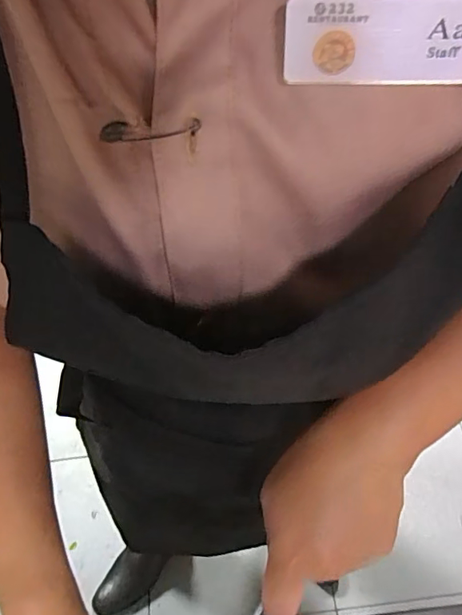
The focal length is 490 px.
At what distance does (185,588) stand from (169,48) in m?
1.202

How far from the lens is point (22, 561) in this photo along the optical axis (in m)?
0.304

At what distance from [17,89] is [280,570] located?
273 mm

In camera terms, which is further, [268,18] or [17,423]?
[17,423]

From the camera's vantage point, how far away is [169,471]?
423 millimetres

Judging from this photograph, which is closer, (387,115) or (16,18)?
(16,18)

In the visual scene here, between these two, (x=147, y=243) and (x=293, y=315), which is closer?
(x=147, y=243)

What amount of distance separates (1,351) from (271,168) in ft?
0.762

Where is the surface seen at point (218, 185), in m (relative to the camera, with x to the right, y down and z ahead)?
(-0.005, -0.045, 0.182)

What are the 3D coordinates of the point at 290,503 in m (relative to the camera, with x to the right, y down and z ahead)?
(0.035, 0.115, 0.287)

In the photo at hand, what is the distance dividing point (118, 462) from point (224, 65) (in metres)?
0.391

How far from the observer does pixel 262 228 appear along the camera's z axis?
0.192 meters

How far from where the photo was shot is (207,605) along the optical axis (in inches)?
42.95

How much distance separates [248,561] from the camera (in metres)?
1.138

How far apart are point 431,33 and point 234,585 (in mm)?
1198

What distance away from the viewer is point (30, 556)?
30.4 cm

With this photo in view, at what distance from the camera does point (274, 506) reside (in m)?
0.295

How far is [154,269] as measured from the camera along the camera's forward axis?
200 mm

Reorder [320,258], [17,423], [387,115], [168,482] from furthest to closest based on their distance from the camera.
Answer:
[168,482]
[17,423]
[320,258]
[387,115]

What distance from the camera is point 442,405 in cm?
27.5

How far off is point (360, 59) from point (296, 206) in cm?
5.4

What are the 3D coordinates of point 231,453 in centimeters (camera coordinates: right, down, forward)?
(0.0, 10.8, 36.3)

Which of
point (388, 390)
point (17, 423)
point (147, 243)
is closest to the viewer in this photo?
point (147, 243)
